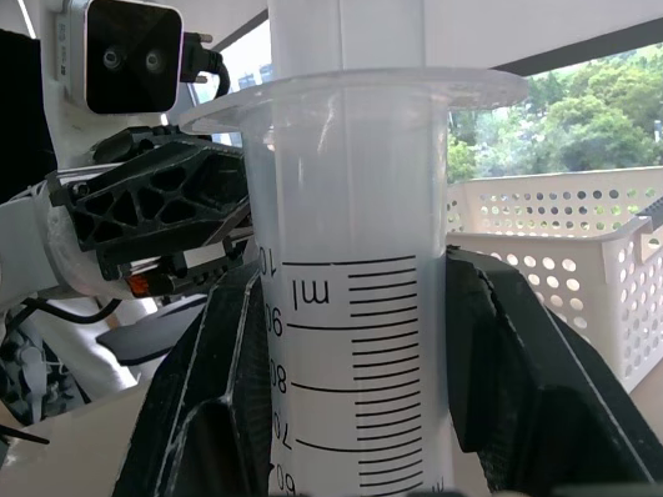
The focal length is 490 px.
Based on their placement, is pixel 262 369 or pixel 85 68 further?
pixel 85 68

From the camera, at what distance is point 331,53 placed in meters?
0.081

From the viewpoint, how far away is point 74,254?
18.8 centimetres

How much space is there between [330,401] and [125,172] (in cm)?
11.0

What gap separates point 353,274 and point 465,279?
18 mm

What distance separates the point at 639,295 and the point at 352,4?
327 millimetres

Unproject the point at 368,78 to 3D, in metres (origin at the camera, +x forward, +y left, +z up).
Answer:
(0.073, -0.005, 0.025)

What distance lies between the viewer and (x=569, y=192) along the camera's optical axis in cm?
48.3

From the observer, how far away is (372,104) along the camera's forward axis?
0.076 meters

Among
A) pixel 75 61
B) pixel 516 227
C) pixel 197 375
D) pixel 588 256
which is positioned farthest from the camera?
pixel 516 227

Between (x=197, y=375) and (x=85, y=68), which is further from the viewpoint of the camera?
(x=85, y=68)

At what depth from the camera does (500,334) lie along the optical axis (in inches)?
2.83

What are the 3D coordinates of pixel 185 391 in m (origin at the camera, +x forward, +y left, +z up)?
(0.063, 0.019, -0.018)

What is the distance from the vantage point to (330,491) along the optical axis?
88 mm

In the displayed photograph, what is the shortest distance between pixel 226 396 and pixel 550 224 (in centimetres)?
49.6

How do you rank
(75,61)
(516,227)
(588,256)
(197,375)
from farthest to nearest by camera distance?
(516,227)
(588,256)
(75,61)
(197,375)

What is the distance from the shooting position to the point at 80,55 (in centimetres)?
16.5

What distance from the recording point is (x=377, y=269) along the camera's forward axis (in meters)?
0.080

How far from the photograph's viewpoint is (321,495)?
0.089 m

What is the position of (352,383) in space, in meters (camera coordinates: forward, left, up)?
(0.083, -0.003, -0.023)

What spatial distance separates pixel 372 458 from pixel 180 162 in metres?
0.093

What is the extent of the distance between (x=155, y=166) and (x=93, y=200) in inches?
1.30

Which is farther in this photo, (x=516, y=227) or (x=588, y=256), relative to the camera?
(x=516, y=227)
